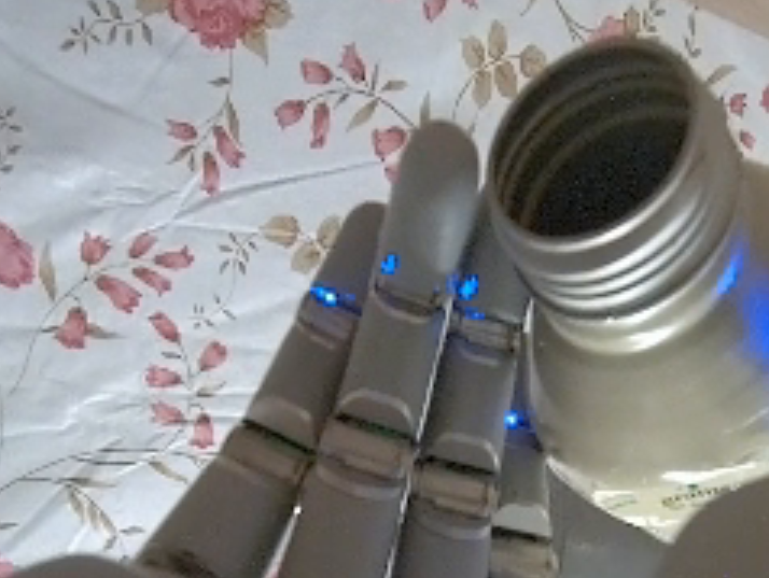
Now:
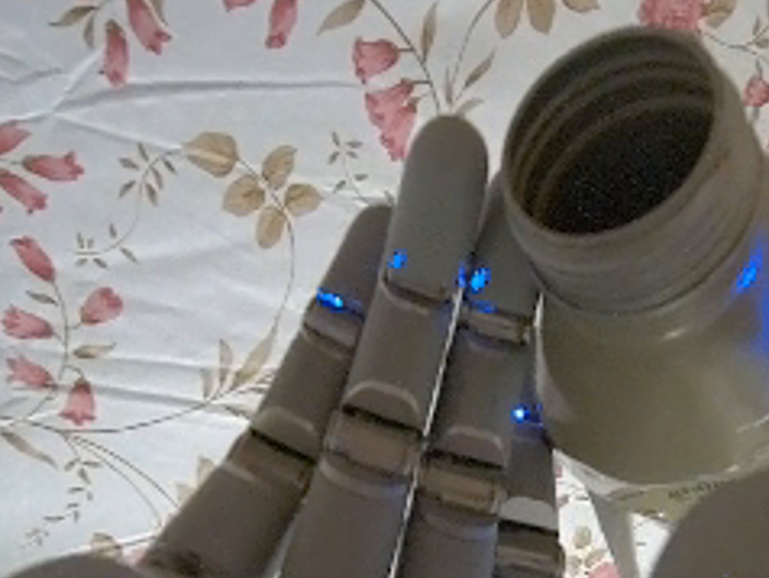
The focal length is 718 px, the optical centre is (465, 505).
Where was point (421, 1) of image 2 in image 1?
[417, 94]
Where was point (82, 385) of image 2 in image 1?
[203, 418]
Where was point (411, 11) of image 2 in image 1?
[411, 102]
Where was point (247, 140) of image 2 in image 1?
[304, 216]
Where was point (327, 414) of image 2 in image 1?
on the gripper
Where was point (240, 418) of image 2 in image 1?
hidden
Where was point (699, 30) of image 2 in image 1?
hidden
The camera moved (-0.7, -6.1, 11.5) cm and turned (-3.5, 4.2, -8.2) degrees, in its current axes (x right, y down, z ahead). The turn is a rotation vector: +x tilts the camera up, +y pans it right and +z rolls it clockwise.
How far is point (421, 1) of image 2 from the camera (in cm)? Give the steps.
In image 1: (417, 94)
Lens distortion: small, but non-square pixels can throw off triangulation
Estimated depth ≈ 37.3 cm
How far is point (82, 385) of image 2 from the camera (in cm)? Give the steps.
In image 1: (203, 418)
Lens distortion: small, but non-square pixels can throw off triangulation
Estimated depth ≈ 41.0 cm
